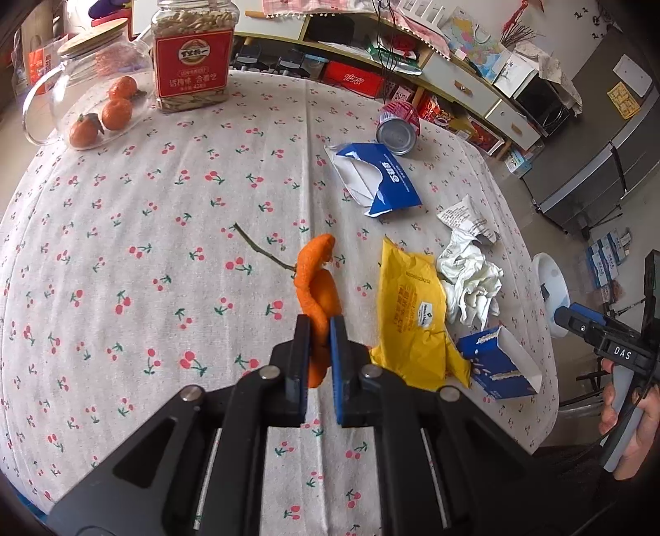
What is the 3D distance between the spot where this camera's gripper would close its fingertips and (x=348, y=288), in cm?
7.4

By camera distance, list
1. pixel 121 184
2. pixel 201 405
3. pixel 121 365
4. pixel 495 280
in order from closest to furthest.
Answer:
pixel 201 405, pixel 121 365, pixel 121 184, pixel 495 280

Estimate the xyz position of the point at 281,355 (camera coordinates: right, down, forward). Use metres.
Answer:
(-0.014, 0.034, 0.086)

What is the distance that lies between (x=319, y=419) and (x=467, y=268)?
16.9 centimetres

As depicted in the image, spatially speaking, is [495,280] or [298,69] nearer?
[495,280]

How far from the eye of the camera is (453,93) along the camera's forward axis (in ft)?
3.06

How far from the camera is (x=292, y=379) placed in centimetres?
7.0

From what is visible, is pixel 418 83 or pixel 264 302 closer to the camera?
pixel 264 302

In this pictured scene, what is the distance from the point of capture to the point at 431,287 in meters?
0.21

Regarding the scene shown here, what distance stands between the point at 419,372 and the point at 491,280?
116mm

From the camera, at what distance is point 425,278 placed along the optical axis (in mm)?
212

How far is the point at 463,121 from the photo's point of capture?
1112mm

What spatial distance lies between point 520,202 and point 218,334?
1.70 metres

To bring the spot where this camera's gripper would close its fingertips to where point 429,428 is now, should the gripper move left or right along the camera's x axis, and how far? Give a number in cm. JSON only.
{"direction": "right", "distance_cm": 3.3}

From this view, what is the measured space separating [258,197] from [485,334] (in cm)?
22.7

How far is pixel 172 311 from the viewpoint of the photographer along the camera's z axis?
5.80 inches

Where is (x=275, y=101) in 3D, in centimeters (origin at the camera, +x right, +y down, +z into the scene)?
(-5.6, -20.0, 27.4)

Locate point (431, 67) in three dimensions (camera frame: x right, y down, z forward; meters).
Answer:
(0.509, -0.871, 0.827)

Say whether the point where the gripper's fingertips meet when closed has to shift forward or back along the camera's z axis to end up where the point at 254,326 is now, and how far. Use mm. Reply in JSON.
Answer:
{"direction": "forward", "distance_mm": 31}

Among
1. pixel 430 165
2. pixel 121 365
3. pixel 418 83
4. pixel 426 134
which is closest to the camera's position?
pixel 121 365

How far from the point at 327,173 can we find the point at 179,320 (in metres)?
0.19

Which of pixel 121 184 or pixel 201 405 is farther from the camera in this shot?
pixel 121 184

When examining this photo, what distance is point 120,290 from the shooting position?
0.14 meters

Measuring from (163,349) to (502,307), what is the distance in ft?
1.14

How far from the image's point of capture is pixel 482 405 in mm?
186

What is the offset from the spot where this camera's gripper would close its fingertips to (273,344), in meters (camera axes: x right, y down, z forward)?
(-0.030, 0.022, 0.029)

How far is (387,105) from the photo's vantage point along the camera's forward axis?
11.61 inches
